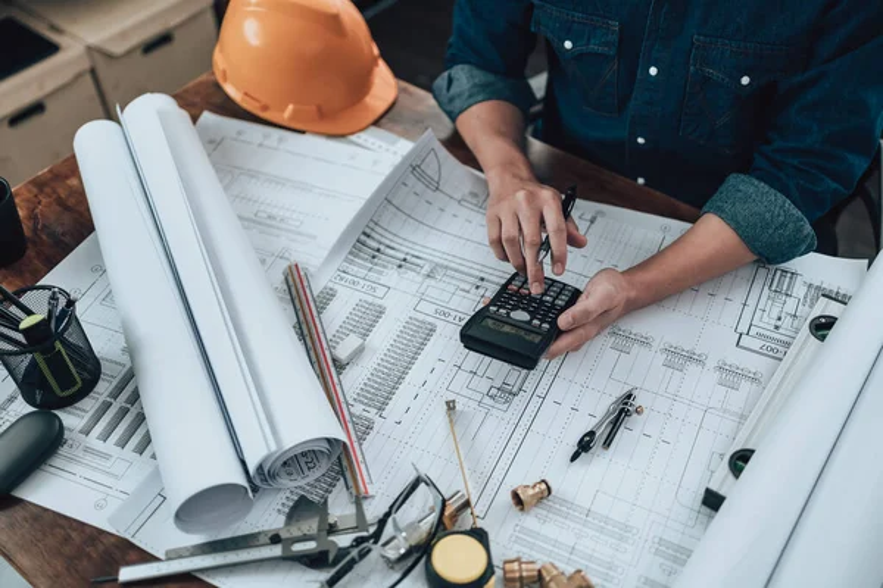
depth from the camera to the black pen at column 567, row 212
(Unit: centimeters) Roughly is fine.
153 cm, roughly.
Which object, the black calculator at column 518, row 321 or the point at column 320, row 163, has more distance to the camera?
Looks like the point at column 320, row 163.
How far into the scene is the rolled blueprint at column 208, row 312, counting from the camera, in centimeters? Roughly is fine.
Around 137 cm.
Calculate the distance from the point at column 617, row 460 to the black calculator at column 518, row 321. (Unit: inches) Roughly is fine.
About 8 in, straight-line.
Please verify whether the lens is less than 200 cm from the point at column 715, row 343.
yes
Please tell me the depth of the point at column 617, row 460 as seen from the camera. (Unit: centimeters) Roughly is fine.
It's 135 cm away.
